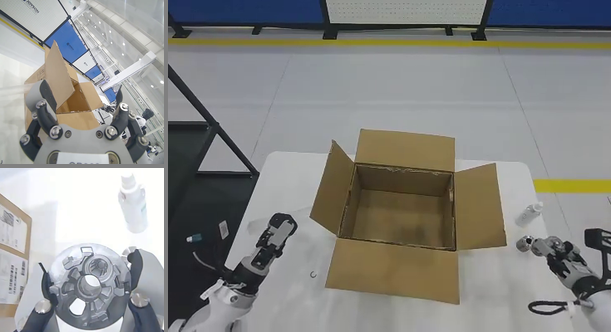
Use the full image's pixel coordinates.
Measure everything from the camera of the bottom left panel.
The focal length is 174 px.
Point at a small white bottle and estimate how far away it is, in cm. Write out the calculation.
Position in the image: (134, 205)
Edge pixels: (118, 203), (145, 201)
Size in pixels = sqrt((145 - 118)^2 + (203 - 201)^2) = 27 px
Physical size: about 3.9 cm
Depth = focal length * physical size / size in pixels = 174 * 3.9 / 27 = 25.1 cm
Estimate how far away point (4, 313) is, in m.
0.33
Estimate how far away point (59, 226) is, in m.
0.39
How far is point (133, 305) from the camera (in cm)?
8.3
